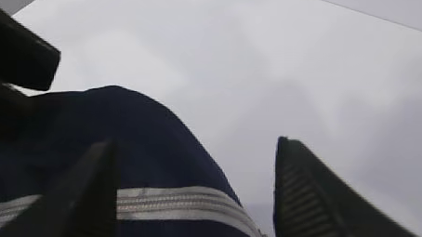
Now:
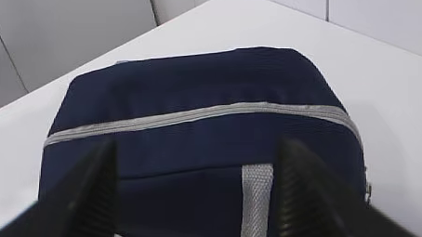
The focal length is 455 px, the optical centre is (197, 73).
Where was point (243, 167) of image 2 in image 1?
out of view
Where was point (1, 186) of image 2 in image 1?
out of view
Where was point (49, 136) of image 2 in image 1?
out of view
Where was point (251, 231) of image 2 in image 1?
out of view
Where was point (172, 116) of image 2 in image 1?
out of view
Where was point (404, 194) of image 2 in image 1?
hidden
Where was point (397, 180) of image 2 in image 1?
hidden
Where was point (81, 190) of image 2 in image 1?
on the gripper
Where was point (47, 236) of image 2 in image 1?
on the gripper
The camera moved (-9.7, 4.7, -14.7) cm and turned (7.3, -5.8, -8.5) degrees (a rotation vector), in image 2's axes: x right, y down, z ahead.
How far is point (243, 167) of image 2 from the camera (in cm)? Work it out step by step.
Match in image 1: out of view, so can't triangulate
Depth ≈ 29.8 cm
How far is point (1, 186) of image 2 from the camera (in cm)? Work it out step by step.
Match in image 1: out of view, so can't triangulate
Depth ≈ 61.7 cm
